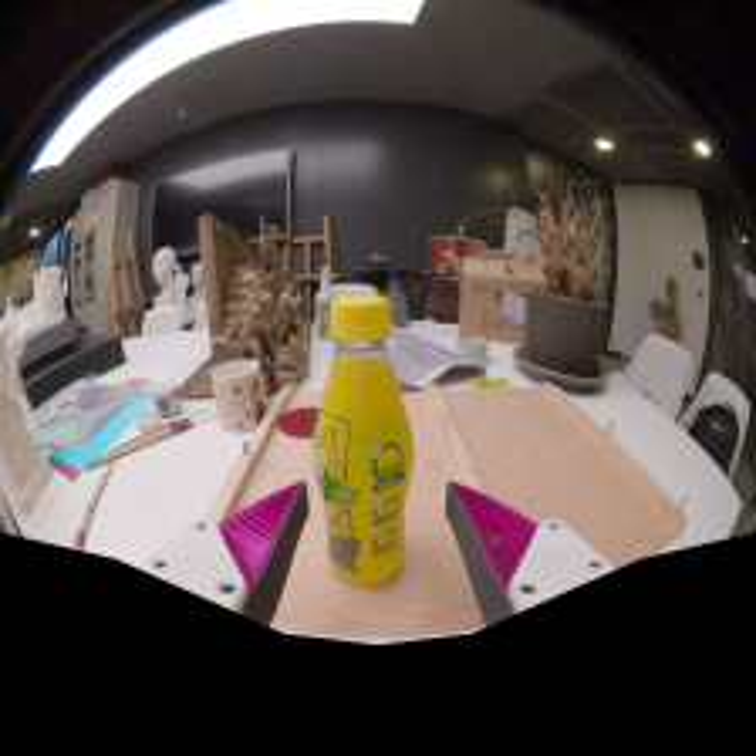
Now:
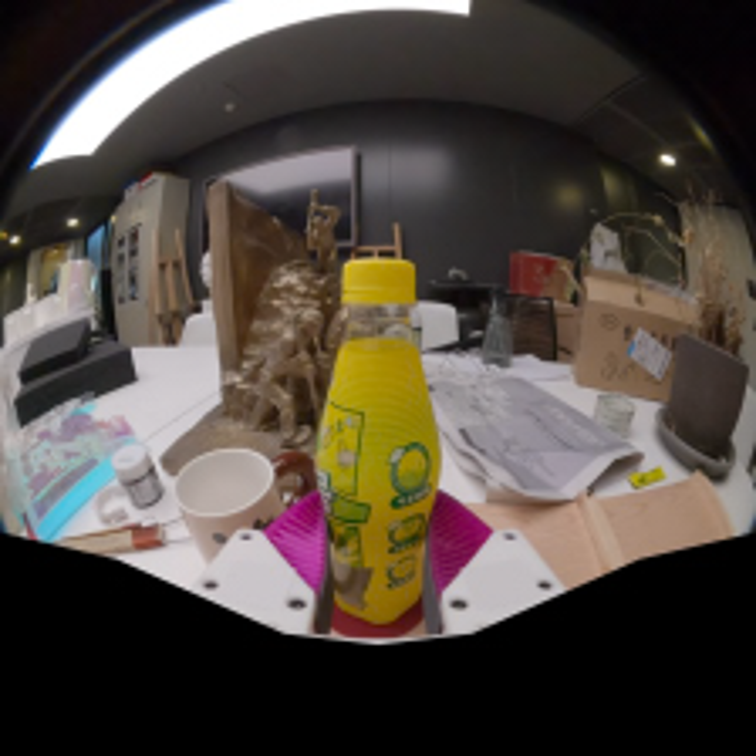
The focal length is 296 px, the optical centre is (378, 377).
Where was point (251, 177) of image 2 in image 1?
[196, 178]
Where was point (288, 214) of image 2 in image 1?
[230, 210]
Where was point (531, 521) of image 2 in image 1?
hidden
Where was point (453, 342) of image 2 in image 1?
hidden
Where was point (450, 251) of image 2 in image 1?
[374, 237]
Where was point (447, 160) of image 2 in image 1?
[376, 153]
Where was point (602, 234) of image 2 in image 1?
[517, 216]
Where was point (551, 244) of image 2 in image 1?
[469, 226]
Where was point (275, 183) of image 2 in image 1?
[218, 184]
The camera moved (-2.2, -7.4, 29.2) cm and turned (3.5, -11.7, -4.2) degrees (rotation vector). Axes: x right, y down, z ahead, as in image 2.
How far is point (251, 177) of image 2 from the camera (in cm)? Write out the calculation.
Match in image 1: (196, 178)
Lens distortion: too large to triangulate
Depth ≈ 198.6 cm
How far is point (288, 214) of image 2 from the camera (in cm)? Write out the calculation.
Match in image 1: (230, 210)
Lens distortion: too large to triangulate
Depth ≈ 207.5 cm
